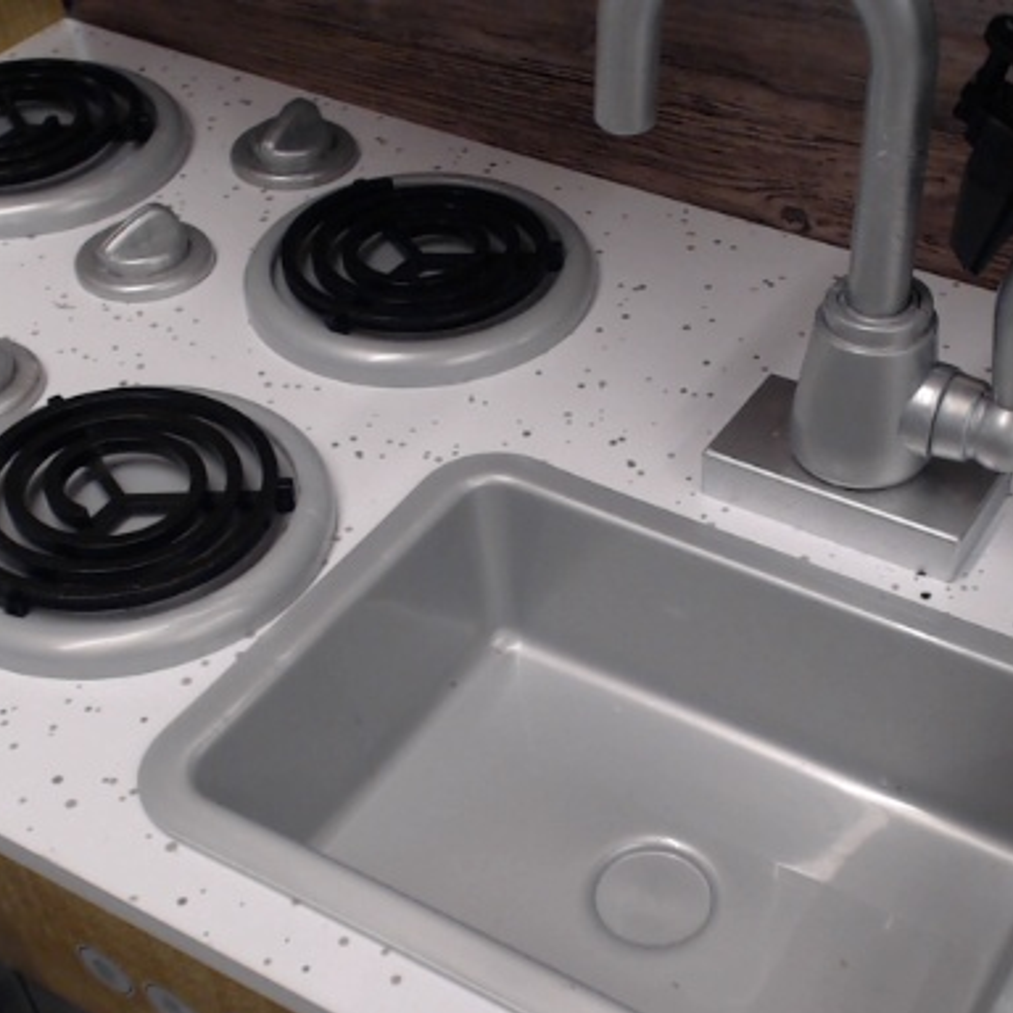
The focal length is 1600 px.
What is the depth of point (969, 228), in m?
0.44
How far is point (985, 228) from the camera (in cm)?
43.9
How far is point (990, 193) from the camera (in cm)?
42.8
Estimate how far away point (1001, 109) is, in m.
0.41
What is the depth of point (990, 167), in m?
0.42
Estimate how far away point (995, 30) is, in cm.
40.6
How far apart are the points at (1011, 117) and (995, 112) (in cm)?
0.4
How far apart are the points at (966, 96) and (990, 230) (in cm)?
3.7
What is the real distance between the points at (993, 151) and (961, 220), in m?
0.03
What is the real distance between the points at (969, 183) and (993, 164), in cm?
1.0
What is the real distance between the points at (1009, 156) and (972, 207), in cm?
2.1
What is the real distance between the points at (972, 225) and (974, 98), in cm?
3.4
